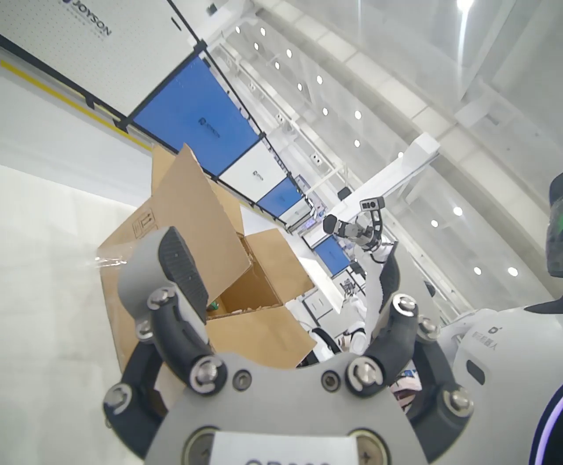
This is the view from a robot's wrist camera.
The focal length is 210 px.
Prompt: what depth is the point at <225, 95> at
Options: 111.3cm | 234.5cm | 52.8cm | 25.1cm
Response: 234.5cm

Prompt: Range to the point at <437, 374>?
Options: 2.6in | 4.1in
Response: 2.6in

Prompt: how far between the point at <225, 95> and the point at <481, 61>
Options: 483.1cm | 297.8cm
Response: 483.1cm

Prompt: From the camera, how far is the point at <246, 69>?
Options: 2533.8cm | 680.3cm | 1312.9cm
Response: 680.3cm

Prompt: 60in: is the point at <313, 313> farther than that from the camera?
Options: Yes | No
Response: Yes

